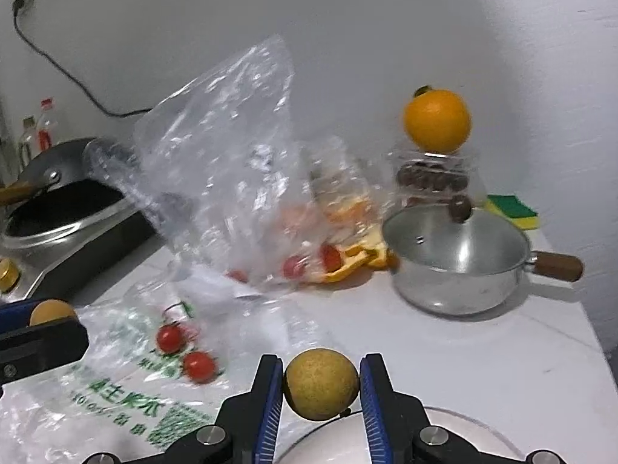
(1) So to get the large orange at [436, 120] to the speckled yellow round fruit at [321, 384], are we moving it closer to the camera or farther from the camera?
Solution: Closer
(2) Imagine someone sliding the speckled yellow round fruit at [321, 384] over to the large orange at [436, 120]. Right or left, in the image?
Solution: Right
(3) Moving the wooden handle toward the speckled yellow round fruit at [321, 384]: up or down, as seen in the picture?
Solution: Down
(4) What horizontal direction, left or right, takes the wooden handle to the large orange at [436, 120] in this picture?
Solution: Left
(5) which way must the silver induction cooker travel sideways to end up centred in the photo?
Solution: Right
(6) Direction in the image for moving the speckled yellow round fruit at [321, 384] to the silver induction cooker? Answer up or down.
Solution: Up
(7) which direction in depth does the silver induction cooker travel to get to the speckled yellow round fruit at [321, 384]: farther from the camera or closer to it?
Solution: Closer
(8) In the robot's view, is the speckled yellow round fruit at [321, 384] wider than 1.3 centimeters?
Solution: Yes
